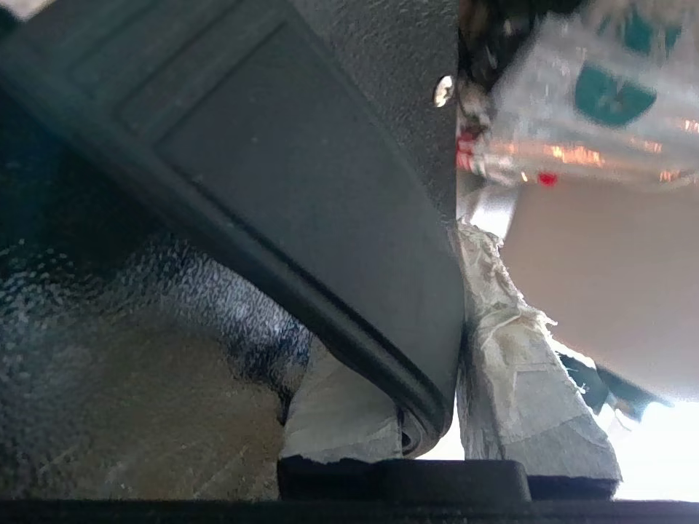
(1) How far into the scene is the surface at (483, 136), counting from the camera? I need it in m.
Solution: 0.583 metres
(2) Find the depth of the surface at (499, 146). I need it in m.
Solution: 0.592 metres
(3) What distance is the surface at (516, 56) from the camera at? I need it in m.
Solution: 0.559 metres
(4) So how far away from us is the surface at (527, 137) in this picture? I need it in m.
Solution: 0.580 metres
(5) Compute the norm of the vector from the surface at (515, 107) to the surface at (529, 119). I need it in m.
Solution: 0.025 metres
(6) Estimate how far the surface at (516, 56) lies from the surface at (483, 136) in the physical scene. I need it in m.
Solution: 0.102 metres
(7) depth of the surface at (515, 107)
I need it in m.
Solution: 0.567 metres
